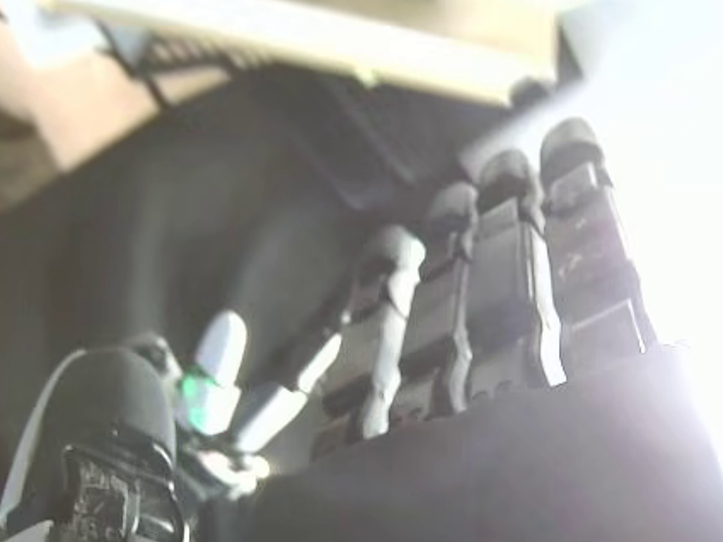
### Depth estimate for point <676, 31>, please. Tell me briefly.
It's about 0.434 m away.

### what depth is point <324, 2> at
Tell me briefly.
0.170 m from the camera.

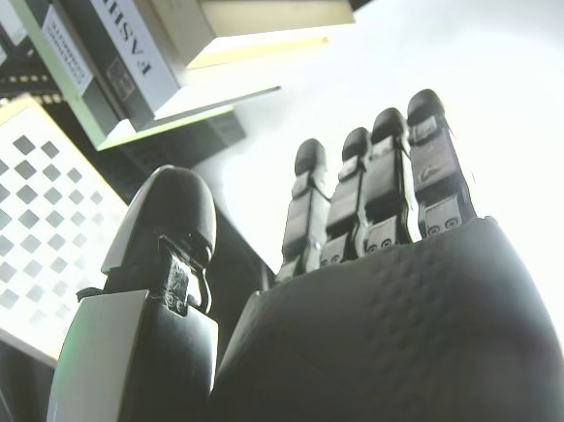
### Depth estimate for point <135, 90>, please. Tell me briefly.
It's about 0.200 m away.

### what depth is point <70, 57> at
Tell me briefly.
0.218 m from the camera.

